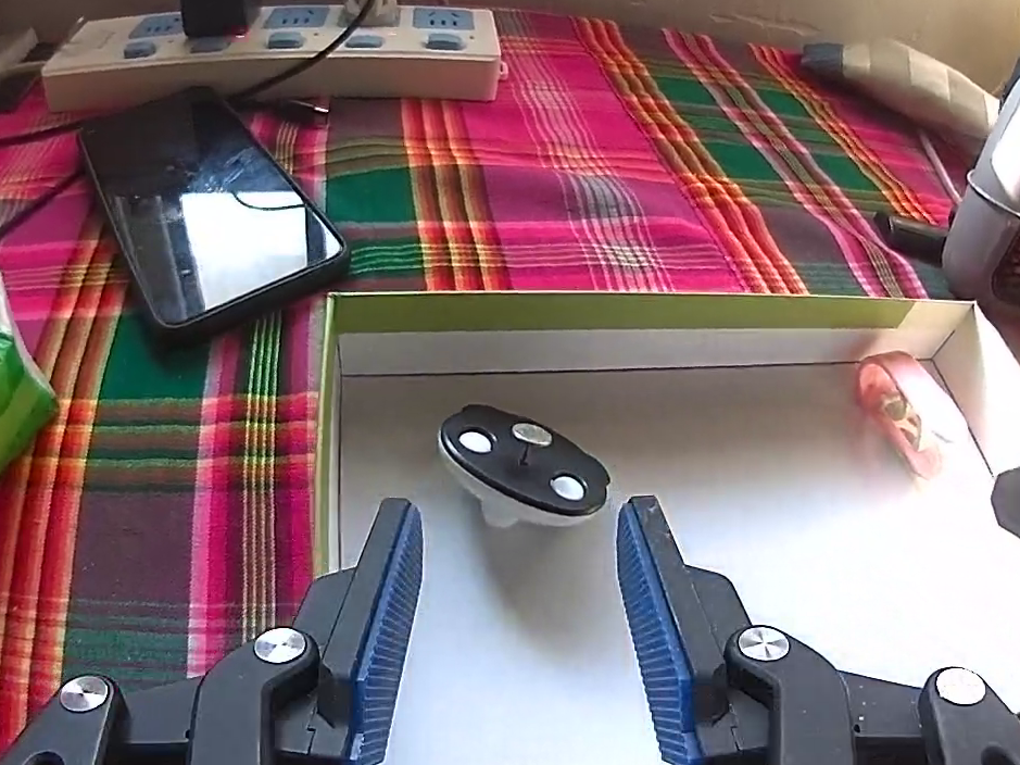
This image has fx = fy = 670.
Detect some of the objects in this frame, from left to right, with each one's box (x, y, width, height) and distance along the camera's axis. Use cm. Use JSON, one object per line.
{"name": "white power strip", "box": [41, 5, 461, 107], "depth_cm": 31.6}
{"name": "black smartphone", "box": [79, 89, 270, 253], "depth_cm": 22.6}
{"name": "black and white plug", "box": [439, 404, 170, 124], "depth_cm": 16.6}

